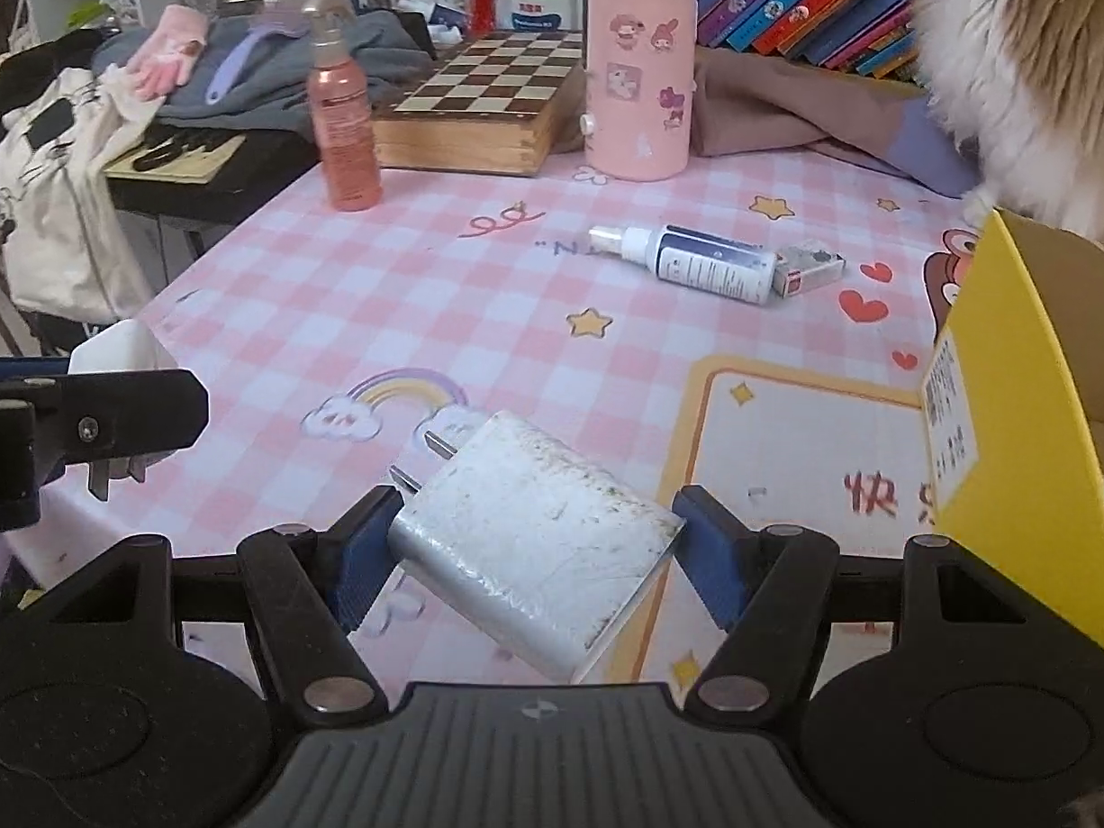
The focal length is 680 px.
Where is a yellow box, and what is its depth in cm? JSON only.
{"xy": [1036, 425], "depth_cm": 19.2}
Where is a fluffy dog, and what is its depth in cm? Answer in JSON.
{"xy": [1081, 92], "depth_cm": 32.9}
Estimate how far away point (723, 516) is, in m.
0.115
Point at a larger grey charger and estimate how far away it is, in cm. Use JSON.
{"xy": [536, 542], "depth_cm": 12.0}
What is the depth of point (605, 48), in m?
0.462
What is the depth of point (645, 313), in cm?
39.7
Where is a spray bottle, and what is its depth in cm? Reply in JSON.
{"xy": [707, 263], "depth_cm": 39.1}
